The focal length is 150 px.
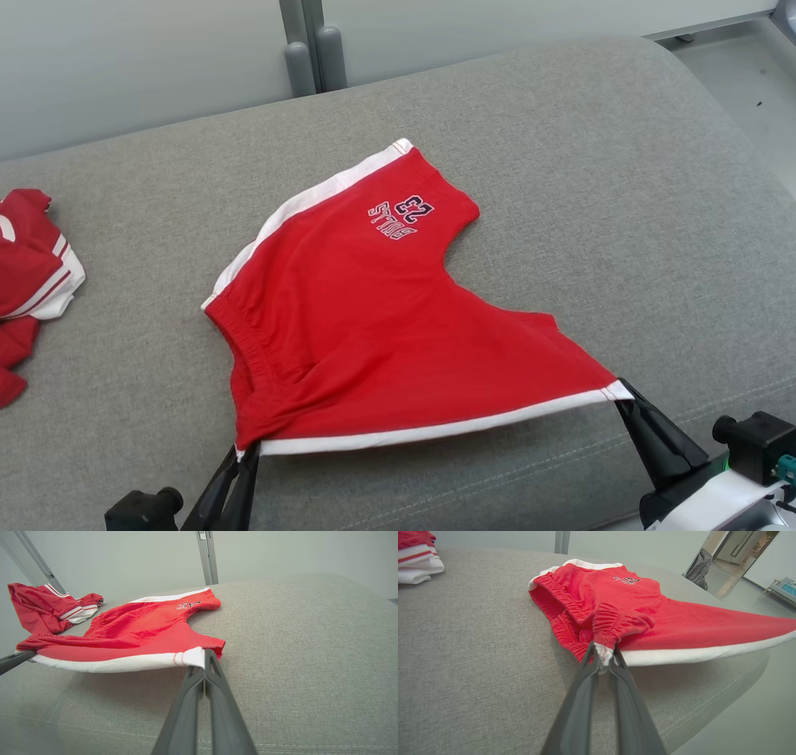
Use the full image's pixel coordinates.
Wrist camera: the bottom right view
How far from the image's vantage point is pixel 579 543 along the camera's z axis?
68.7cm

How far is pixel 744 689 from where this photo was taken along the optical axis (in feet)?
0.941

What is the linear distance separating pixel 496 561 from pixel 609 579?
8.45 inches

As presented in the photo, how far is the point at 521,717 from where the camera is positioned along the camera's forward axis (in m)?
0.128

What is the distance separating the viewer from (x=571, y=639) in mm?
165

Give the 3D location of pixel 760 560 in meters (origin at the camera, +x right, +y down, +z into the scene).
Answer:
(3.014, -1.422, 2.571)

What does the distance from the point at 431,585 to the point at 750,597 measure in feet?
11.003

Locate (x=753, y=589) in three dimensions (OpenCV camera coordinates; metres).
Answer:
(2.920, -0.904, 2.644)

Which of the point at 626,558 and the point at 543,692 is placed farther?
the point at 626,558

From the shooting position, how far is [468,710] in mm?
118

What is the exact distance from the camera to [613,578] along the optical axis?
31.7 centimetres

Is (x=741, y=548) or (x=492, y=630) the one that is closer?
(x=492, y=630)

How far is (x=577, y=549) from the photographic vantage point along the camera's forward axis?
0.705m

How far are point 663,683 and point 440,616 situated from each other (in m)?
0.277

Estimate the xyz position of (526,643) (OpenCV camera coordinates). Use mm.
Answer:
(-78, 5, 168)

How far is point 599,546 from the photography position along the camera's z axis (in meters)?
0.734

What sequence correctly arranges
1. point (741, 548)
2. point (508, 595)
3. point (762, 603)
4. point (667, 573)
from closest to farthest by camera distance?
1. point (508, 595)
2. point (667, 573)
3. point (762, 603)
4. point (741, 548)

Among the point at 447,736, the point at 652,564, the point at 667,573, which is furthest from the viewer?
the point at 652,564

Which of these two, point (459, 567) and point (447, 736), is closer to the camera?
point (447, 736)

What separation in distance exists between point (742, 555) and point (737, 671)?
16.046 feet

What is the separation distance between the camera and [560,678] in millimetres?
156

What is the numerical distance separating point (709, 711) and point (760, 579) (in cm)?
393.4

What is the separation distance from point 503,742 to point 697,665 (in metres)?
0.266
